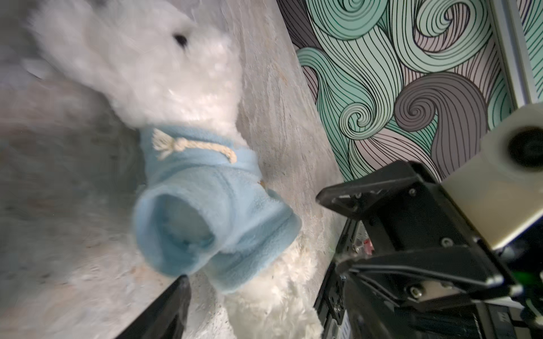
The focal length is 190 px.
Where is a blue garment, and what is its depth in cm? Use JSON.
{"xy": [219, 225], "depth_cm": 10.5}
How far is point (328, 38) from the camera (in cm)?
58.3
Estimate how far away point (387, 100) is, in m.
0.559
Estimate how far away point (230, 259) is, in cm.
12.7
